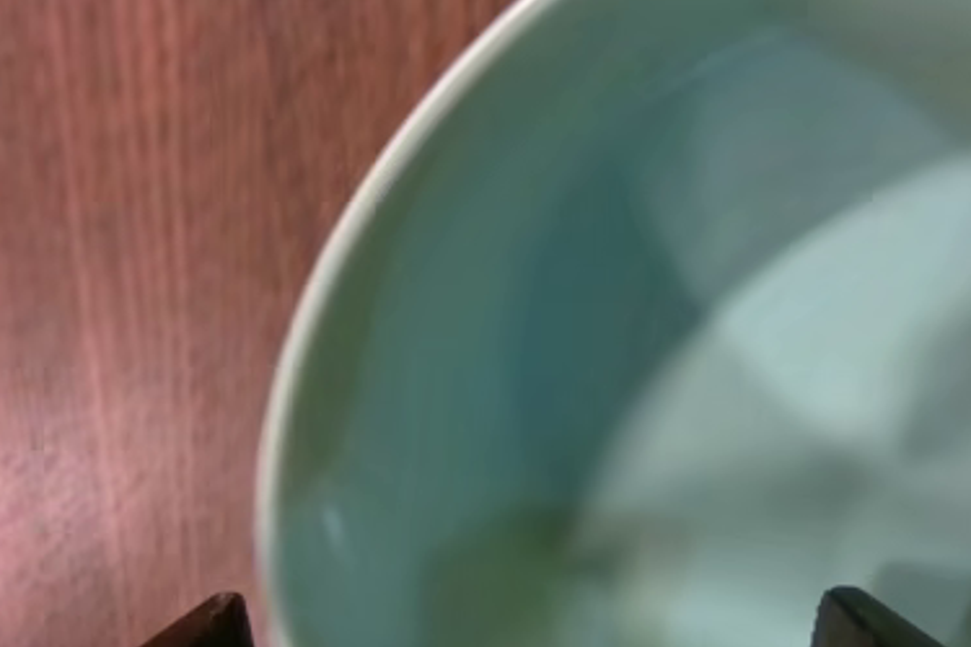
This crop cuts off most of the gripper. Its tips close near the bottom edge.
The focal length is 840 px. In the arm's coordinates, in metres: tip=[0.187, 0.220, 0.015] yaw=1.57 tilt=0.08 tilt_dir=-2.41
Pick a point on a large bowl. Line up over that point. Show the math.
Large bowl: pixel (842, 283)
Going straight down, the gripper lands at: (545, 545)
Error right in the picture ≈ 0.036 m
Error up in the picture ≈ 0.034 m
Picture right, in the arm's axes = (cos(yaw), sin(yaw)) = (cos(1.57), sin(1.57)) = (0.001, 1.000)
Picture up, in the arm's axes = (-sin(yaw), cos(yaw)) = (-1.000, 0.001)
Move = error right · picture right + error up · picture up = 0.036 · (0.001, 1.000) + 0.034 · (-1.000, 0.001) = (-0.034, 0.036) m
Goal = tip + move = (0.187, 0.220) + (-0.034, 0.036) = (0.153, 0.256) m
Length of the move = √((-0.034)² + 0.036²) = 0.050 m
Lined up before moving (within 0.02 m)? 0.050 ≥ 0.02, so no
